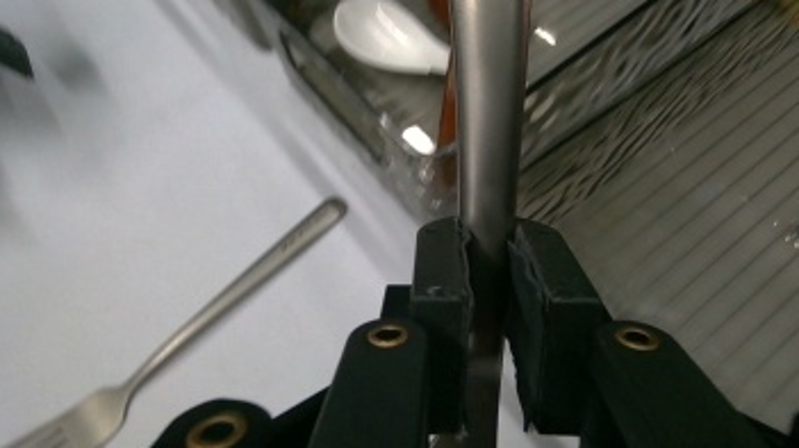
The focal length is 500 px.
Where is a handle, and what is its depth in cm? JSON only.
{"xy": [326, 214], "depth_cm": 24.8}
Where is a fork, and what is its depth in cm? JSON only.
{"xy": [80, 430], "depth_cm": 21.2}
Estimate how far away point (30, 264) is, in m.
0.256
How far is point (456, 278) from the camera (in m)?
0.078
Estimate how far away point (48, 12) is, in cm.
35.3
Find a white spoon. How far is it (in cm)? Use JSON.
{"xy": [383, 35], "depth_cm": 28.4}
